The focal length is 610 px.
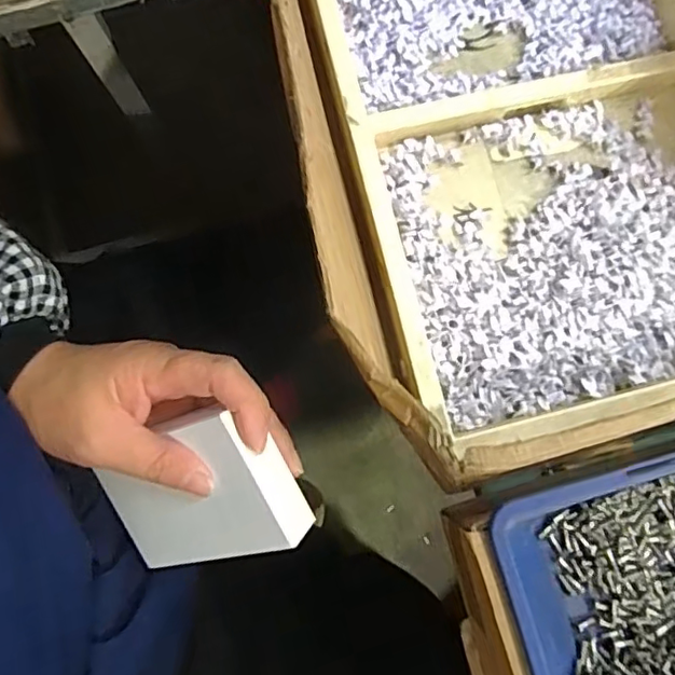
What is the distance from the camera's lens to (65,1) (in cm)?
33.9

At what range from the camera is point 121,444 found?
282mm

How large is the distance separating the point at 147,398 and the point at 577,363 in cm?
19.9

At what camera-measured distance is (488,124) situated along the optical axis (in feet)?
0.990

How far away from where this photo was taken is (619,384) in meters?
0.288

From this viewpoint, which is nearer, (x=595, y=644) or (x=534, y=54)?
(x=595, y=644)

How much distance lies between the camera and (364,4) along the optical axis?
0.975 feet

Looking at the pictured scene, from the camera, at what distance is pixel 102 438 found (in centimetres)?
27.9

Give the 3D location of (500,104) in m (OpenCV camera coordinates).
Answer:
(0.083, -0.118, 0.293)

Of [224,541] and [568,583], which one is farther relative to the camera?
[224,541]

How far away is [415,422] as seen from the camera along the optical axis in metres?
0.269

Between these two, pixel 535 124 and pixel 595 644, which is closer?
pixel 595 644

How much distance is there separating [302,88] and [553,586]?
0.843 ft

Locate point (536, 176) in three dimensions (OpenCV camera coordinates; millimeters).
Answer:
(104, -84, 307)

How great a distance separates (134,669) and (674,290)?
1.196 ft

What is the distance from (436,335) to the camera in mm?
293

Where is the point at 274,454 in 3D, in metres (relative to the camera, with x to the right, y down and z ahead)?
(-0.029, 0.053, 0.294)

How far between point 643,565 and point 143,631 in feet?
0.908

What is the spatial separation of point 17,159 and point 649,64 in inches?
38.15

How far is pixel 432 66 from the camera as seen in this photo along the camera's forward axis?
12.07 inches

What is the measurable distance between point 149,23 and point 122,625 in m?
0.805
